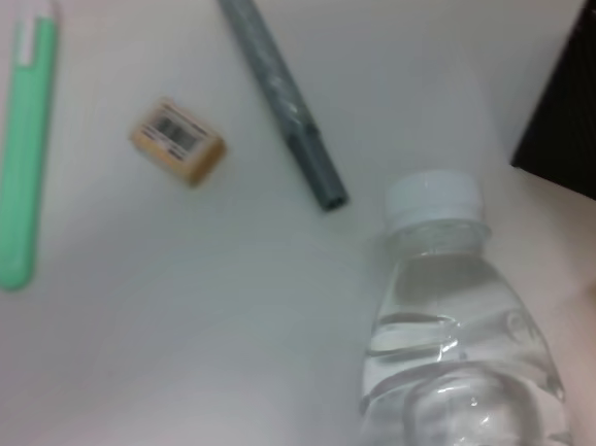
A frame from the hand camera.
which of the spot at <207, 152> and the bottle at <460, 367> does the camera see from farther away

spot at <207, 152>

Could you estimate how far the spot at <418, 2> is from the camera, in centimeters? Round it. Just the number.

27

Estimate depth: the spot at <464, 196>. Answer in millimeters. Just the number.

201

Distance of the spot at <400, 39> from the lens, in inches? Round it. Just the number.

10

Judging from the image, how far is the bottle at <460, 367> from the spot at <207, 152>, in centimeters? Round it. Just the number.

13

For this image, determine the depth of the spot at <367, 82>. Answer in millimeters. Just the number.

260

